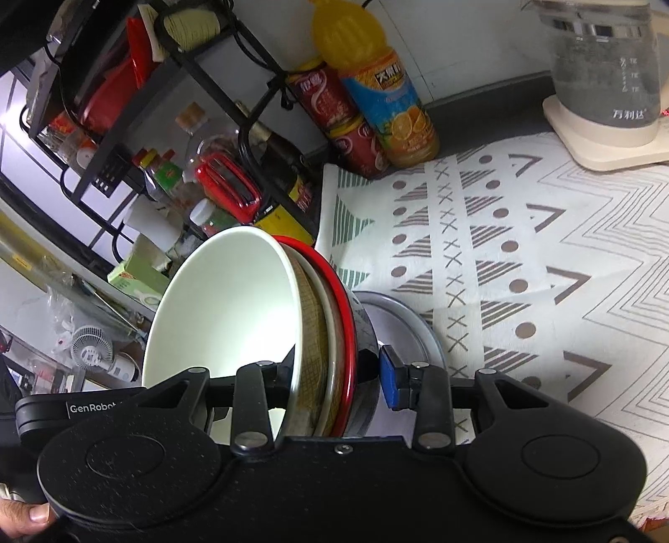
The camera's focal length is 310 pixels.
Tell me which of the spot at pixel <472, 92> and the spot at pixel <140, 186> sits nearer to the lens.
The spot at pixel <472, 92>.

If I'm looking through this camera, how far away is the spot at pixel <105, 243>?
83.7 cm.

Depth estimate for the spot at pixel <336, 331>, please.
11.9 cm.

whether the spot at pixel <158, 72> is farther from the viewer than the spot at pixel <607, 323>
Yes.

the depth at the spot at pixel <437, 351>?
21.6 cm.

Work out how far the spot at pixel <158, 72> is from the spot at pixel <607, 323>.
46.4 cm.

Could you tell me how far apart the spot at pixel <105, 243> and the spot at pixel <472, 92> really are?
112.2 cm.

